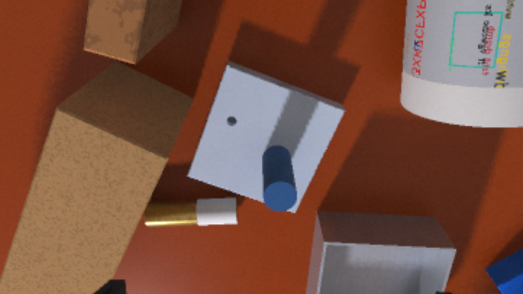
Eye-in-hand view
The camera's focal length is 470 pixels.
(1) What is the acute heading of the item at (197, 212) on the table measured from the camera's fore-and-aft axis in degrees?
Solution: approx. 88 deg
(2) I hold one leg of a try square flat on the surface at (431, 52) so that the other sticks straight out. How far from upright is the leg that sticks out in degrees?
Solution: approx. 61 deg
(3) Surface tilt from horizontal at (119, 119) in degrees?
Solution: approx. 90 deg
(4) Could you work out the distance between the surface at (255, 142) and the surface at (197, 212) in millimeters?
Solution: approx. 50mm
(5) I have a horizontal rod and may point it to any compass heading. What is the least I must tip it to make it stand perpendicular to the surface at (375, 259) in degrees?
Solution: approx. 90 deg
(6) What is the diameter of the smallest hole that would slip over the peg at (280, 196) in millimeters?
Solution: approx. 15mm
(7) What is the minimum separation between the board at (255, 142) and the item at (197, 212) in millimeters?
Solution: approx. 5mm
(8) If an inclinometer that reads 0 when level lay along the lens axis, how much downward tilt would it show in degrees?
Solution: approx. 68 deg
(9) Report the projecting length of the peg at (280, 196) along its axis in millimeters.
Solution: approx. 42mm
